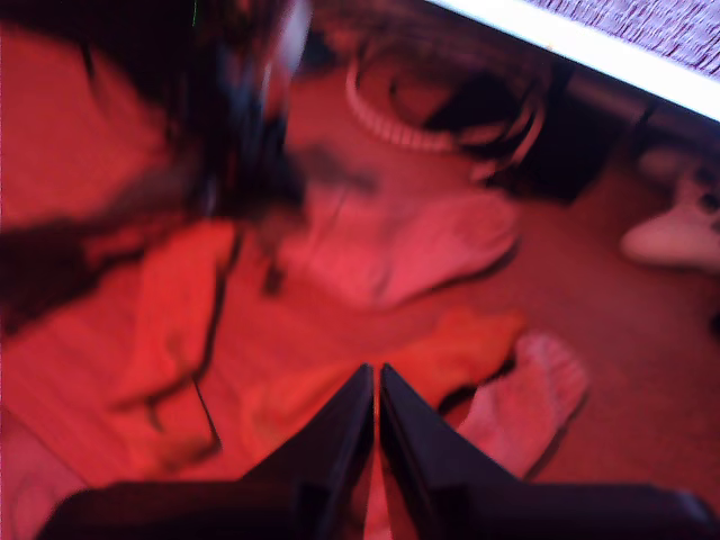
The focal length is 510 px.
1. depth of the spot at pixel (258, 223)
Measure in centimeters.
46.7 cm
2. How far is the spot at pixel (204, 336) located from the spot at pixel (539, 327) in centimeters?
26.8 cm
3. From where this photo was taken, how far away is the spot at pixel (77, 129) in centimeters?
52.3 cm
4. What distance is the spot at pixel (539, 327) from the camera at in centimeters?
42.3 cm
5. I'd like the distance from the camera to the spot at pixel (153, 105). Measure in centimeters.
32.6 cm
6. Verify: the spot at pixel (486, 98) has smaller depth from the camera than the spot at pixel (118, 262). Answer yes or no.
No
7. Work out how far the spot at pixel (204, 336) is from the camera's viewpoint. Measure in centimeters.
38.1 cm
